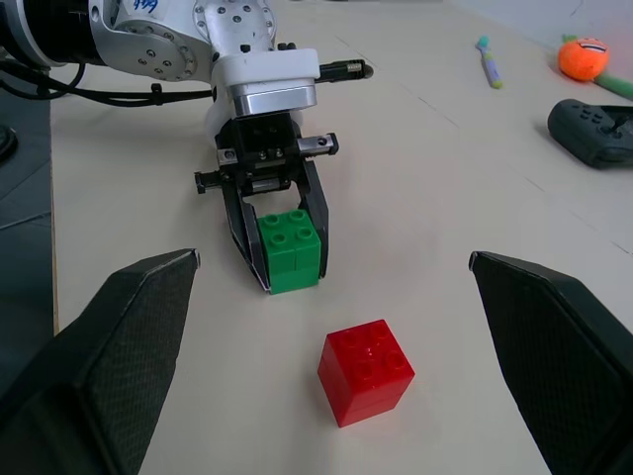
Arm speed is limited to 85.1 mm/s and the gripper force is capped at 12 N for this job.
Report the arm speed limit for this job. The arm speed limit is 85.1 mm/s.
Kindly provide the distance between the green cube near (291, 245) and the red cube near (364, 372). Roughly is fine. About 8 centimeters
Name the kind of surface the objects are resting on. a pale, off-white tabletop
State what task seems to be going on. robot arms handling toy blocks
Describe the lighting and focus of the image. The lighting is soft and fairly even, and the image is reasonably clear with slight softness.
What is the depth value of point (337, 389)? Roughly is fine. About 18 centimeters
